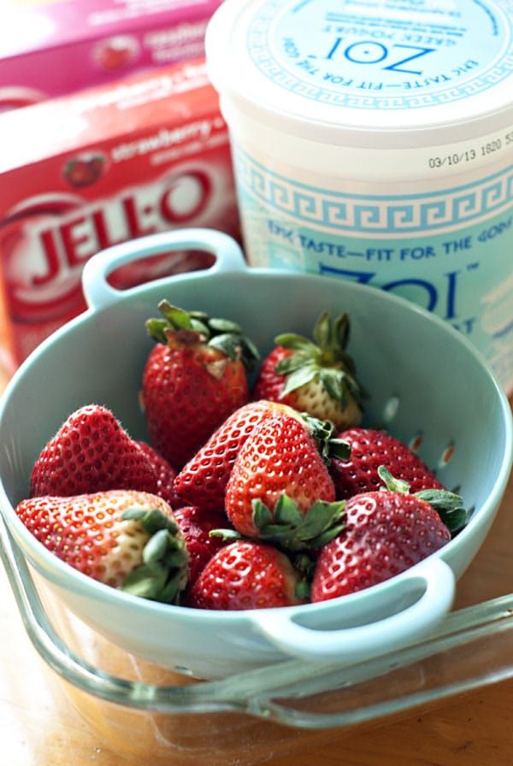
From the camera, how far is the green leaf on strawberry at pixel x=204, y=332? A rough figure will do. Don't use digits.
Forty-eight centimetres
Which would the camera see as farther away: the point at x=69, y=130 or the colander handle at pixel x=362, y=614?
The point at x=69, y=130
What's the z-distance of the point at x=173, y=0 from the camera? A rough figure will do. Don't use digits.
Sixty-two centimetres
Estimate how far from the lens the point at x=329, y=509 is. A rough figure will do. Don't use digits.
Forty-one centimetres
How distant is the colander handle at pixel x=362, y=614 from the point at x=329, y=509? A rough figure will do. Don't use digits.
Three centimetres
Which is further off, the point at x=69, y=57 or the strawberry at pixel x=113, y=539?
The point at x=69, y=57
